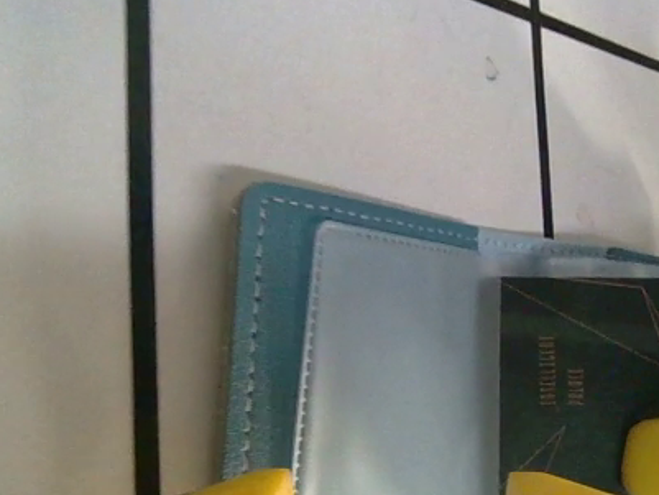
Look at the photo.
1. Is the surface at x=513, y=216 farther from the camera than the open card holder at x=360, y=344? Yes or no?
Yes.
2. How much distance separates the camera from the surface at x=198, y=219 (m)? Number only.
0.11
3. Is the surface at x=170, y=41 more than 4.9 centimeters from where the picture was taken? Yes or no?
Yes.
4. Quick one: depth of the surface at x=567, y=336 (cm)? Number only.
14
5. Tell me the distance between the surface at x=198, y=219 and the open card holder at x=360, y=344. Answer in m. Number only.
0.04
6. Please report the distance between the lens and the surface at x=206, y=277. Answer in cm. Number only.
10
